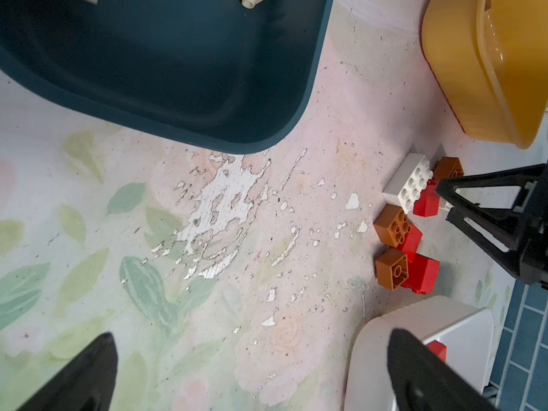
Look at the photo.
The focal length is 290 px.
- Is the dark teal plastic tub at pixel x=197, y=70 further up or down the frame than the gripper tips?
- up
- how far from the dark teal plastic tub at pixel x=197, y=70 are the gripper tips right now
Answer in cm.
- about 15.7 centimeters
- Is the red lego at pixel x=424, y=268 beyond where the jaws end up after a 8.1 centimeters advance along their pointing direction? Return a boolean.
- true
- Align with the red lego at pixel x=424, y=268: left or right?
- right
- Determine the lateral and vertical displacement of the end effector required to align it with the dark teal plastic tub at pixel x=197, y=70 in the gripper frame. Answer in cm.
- 3.7 centimeters left, then 5.6 centimeters up
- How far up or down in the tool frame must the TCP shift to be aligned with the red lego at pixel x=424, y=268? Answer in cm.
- 16.8 centimeters down
